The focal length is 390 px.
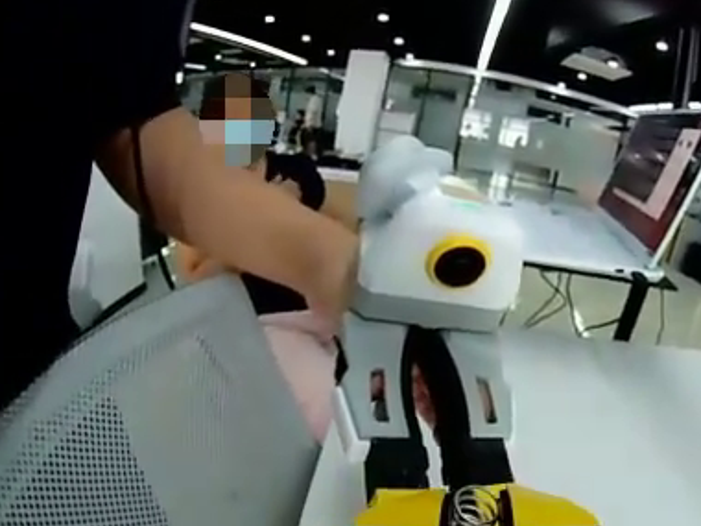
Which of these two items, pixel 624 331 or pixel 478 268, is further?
pixel 624 331

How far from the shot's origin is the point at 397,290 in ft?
0.563

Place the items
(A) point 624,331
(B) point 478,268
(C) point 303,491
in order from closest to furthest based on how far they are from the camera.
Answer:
(B) point 478,268
(C) point 303,491
(A) point 624,331

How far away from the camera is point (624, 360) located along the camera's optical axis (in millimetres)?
462

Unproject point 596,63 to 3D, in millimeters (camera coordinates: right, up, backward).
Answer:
(2975, 2840, -3972)

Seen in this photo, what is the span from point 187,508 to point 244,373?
0.111 m

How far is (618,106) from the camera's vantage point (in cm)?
437.7

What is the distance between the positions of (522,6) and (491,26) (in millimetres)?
596

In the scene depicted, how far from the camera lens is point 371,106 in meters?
5.111

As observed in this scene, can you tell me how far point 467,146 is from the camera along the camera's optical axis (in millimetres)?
5128

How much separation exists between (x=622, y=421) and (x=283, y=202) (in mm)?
421

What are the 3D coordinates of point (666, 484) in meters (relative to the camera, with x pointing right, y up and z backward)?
(0.295, -0.212, -0.238)

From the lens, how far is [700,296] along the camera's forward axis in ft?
9.666

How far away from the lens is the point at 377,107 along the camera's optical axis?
509.4 cm

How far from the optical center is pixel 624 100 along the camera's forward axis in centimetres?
435.6

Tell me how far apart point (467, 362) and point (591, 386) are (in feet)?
1.141

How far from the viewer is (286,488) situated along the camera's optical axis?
27.2 centimetres

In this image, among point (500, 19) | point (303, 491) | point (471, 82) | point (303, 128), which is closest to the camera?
point (303, 491)

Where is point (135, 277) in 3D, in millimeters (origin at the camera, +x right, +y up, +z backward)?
(-1553, -40, -2483)

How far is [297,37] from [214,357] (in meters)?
6.099

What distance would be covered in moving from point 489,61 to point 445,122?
44.66 inches

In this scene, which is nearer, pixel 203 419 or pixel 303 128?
pixel 203 419

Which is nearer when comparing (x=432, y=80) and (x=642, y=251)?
(x=642, y=251)
